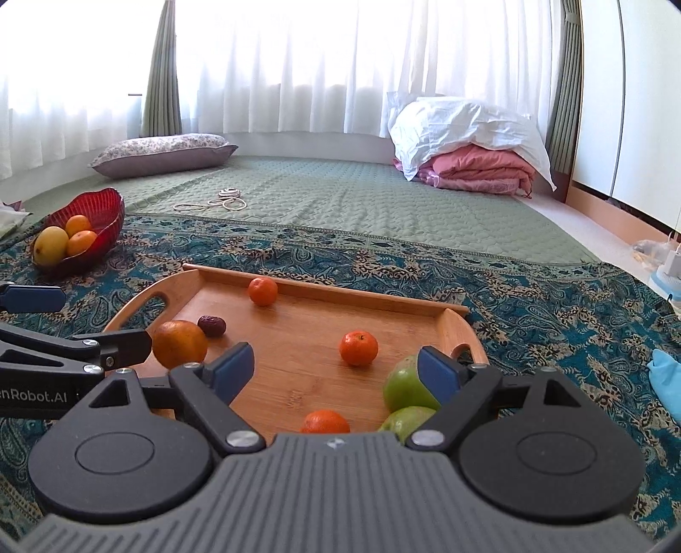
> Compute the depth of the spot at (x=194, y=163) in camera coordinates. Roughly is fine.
roughly 122 centimetres
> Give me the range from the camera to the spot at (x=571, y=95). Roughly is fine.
roughly 111 centimetres
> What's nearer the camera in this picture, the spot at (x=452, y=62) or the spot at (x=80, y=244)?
the spot at (x=80, y=244)
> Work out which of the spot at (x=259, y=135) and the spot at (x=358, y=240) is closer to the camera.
the spot at (x=358, y=240)
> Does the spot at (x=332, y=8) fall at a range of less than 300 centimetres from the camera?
yes
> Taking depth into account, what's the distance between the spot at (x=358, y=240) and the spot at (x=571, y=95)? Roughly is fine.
roughly 155 centimetres
